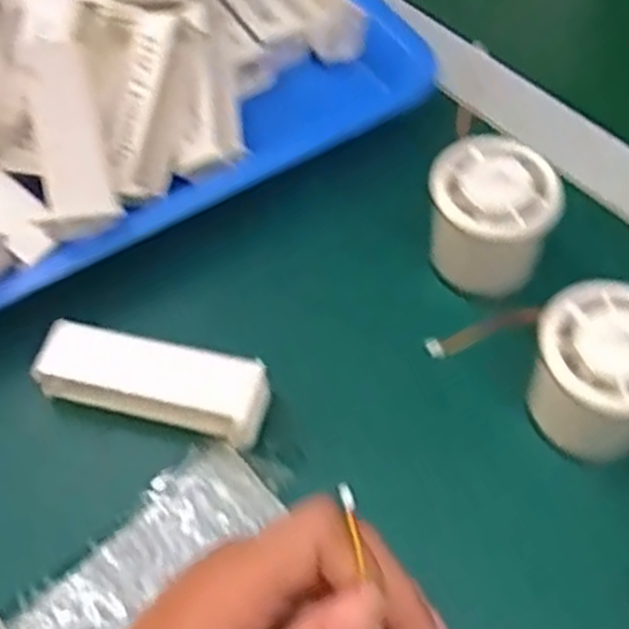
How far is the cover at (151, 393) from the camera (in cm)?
40.7
